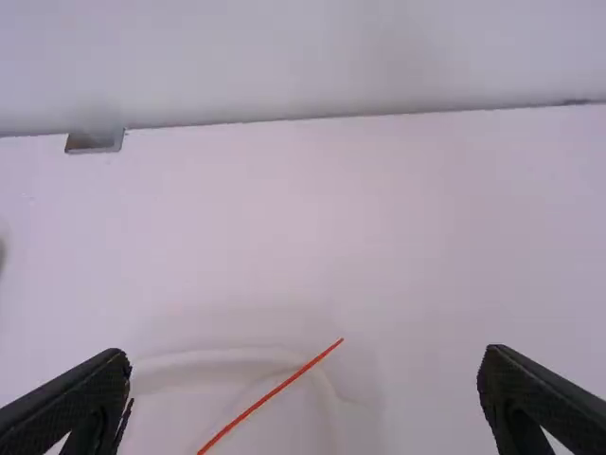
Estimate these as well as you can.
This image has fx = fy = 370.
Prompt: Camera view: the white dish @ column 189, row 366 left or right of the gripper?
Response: Left.

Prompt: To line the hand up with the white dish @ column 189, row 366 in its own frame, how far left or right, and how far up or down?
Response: Left: 8.9 centimeters and down: 14.3 centimeters.

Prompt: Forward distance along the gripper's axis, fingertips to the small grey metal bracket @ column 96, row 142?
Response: 35.6 centimeters.

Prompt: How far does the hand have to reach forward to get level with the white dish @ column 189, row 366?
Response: 13.9 centimeters.

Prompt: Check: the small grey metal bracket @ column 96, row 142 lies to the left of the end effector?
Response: Yes.

